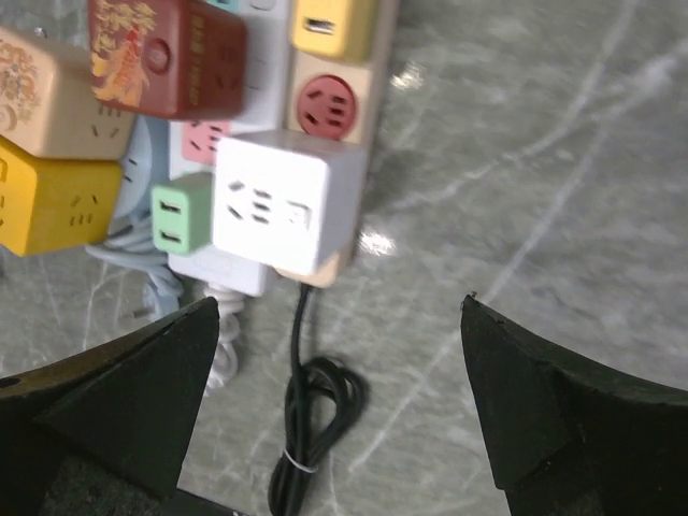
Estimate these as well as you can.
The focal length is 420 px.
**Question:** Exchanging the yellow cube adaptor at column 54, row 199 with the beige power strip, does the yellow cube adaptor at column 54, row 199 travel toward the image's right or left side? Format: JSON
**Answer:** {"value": "right"}

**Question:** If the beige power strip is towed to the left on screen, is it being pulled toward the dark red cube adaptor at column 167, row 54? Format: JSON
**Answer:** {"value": "yes"}

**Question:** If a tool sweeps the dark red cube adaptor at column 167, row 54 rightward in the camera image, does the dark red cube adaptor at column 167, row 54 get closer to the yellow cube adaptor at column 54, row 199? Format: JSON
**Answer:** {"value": "no"}

